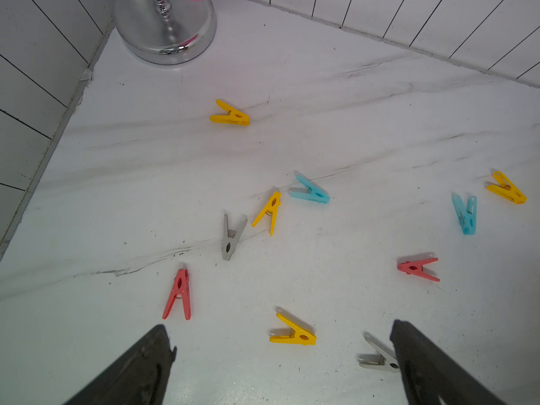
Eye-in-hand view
* **lens-to-spot at (125,172) distance:** 311 mm
* **distance from camera to the spot at (258,192):** 318 mm
* **more remote of the spot at (512,218) and the spot at (271,342):** The spot at (512,218)
* **Euclidean the spot at (258,192)–the spot at (271,342):** 180 mm
* **measured depth of the spot at (159,120):** 330 mm
* **camera depth of the spot at (168,82):** 344 mm
* **the spot at (127,59) depth estimate:** 347 mm
